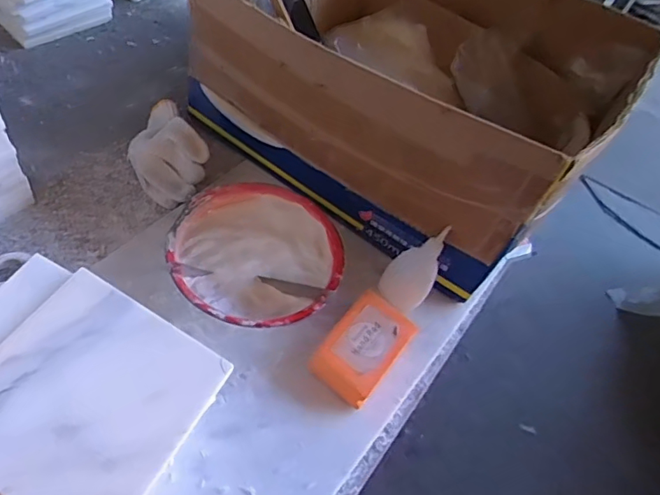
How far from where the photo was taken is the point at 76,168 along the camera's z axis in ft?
1.888

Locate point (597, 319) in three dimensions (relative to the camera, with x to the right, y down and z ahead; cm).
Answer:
(67.2, 17.9, 148.1)

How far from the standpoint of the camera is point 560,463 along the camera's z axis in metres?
1.292

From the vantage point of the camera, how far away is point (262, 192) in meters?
0.541

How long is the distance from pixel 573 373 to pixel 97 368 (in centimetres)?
128.9

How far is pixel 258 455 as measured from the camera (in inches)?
16.71

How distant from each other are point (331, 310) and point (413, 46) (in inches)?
14.62

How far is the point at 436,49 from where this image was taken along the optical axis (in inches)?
26.19

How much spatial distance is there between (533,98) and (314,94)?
27.3 centimetres

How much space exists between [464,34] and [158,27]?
460mm

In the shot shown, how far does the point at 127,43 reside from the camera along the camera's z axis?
0.741m

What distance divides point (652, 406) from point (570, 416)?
0.560 feet

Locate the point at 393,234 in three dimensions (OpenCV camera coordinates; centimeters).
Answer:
(6.1, -1.6, 54.9)

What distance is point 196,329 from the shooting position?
0.479 metres

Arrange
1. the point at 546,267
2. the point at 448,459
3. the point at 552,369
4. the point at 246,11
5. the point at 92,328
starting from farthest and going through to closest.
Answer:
the point at 546,267, the point at 552,369, the point at 448,459, the point at 246,11, the point at 92,328

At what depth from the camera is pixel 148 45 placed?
0.744 metres

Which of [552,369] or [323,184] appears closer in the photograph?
[323,184]

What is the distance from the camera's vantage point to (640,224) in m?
1.710

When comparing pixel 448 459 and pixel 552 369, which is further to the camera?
pixel 552 369

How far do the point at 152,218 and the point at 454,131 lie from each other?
1.077ft

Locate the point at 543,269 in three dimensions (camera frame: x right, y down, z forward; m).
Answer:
(0.580, 0.056, 1.575)

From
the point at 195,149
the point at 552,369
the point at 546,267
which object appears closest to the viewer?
the point at 195,149

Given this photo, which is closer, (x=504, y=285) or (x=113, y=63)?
(x=113, y=63)
